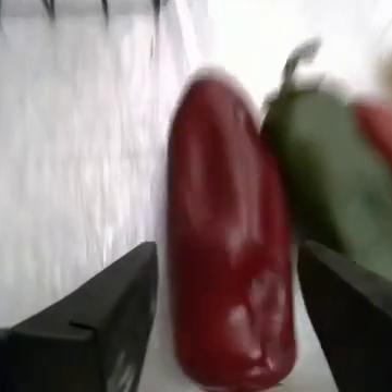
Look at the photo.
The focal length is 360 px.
In the end effector's own frame, reaching the green pepper at (332, 185) takes a move of 4.4 centimetres to the right, 1.1 centimetres up and 3.6 centimetres forward.
